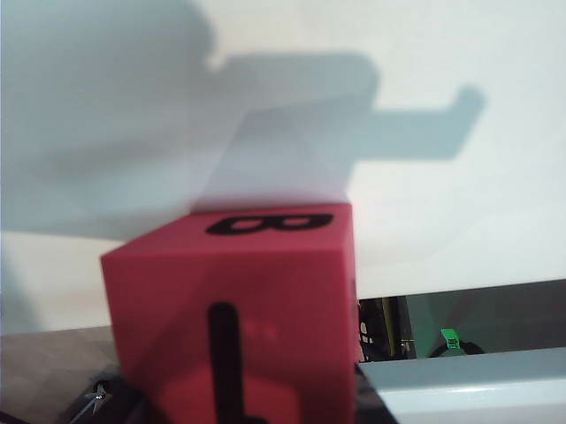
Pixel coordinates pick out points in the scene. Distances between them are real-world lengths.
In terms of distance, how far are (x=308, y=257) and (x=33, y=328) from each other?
6.13 inches

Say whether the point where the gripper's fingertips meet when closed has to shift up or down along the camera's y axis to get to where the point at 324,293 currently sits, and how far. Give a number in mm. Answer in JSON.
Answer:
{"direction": "up", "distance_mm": 23}

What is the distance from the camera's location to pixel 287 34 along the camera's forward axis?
0.272 ft

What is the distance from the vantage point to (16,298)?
0.155 meters

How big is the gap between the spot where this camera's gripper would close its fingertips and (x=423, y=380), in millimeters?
225

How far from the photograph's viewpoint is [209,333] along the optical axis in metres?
0.075

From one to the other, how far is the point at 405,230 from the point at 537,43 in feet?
0.199

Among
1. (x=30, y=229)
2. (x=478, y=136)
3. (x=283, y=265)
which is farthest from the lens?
(x=30, y=229)

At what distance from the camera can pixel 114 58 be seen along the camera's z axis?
0.087 metres

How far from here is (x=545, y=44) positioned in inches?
3.31

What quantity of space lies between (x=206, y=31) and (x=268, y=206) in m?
0.052

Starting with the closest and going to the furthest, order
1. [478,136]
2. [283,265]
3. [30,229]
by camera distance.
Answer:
[283,265] < [478,136] < [30,229]

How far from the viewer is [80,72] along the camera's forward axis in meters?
0.089

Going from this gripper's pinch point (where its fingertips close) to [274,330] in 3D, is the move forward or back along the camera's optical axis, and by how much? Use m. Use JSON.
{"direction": "back", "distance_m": 0.021}

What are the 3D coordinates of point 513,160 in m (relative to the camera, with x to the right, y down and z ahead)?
(0.059, -0.014, 0.106)

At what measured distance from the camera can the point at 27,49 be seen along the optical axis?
8.5 cm

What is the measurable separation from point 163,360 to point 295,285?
0.100 feet

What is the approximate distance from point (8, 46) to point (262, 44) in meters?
0.054

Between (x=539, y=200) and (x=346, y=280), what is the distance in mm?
78

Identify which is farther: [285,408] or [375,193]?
[375,193]

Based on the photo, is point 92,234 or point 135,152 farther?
point 92,234

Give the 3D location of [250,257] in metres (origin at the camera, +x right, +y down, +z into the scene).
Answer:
(-0.007, 0.008, 0.072)

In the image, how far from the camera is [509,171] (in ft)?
0.358

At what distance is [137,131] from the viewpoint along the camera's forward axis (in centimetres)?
10.0

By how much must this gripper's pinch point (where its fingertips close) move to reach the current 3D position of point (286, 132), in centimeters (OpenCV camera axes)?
(0.8, -5.8, 0.5)

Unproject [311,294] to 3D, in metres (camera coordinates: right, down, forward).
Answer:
(0.004, 0.015, 0.072)

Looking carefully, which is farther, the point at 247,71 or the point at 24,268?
the point at 24,268
